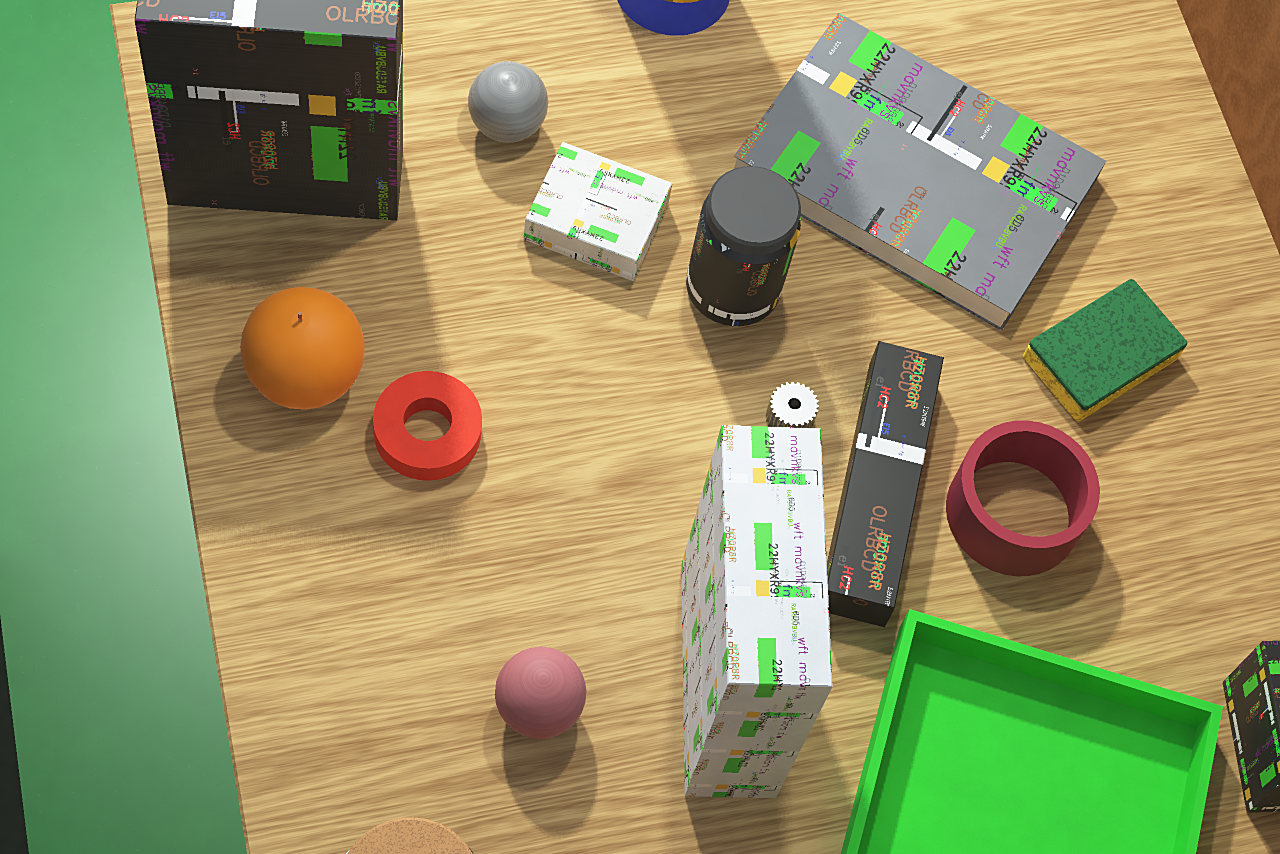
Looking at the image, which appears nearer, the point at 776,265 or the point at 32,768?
the point at 776,265

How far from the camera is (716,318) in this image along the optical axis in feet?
5.038

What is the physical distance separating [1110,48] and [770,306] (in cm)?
36.5

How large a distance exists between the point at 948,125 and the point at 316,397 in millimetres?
501

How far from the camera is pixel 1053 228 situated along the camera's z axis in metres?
1.577

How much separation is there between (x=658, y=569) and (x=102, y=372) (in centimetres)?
122.1

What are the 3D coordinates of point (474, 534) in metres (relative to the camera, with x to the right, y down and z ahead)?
(-0.108, 0.070, 1.460)

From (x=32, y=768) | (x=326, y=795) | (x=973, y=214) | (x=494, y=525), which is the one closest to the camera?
(x=326, y=795)

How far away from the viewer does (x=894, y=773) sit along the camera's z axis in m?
1.412

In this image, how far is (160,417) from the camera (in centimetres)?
248.8

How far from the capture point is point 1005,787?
4.640 ft

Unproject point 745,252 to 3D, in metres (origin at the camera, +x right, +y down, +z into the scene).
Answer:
(0.069, -0.114, 1.457)

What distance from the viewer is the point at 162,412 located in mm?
2491

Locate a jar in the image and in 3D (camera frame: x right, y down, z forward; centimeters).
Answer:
[743, 246], at (6.7, -11.7, 145.1)

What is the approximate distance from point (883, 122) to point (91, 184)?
1.298 meters

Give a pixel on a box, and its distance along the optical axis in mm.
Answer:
(755,612), 1229 mm

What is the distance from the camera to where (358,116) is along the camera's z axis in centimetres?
144.3

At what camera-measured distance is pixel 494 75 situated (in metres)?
1.554

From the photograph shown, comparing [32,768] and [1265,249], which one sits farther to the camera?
[32,768]
